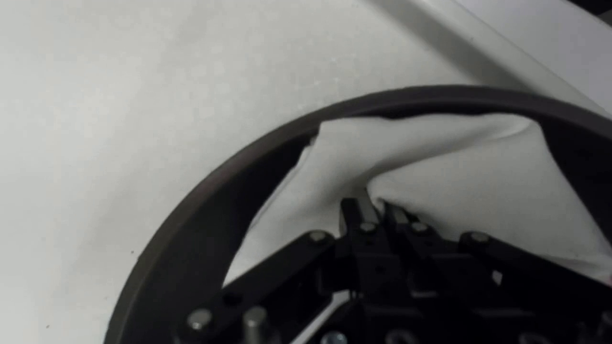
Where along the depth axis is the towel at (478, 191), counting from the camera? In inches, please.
6.0

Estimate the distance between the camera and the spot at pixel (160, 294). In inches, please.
6.8

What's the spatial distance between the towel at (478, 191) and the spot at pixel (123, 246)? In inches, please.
7.6

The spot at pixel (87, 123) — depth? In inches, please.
7.9

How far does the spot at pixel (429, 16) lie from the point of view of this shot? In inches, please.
7.5

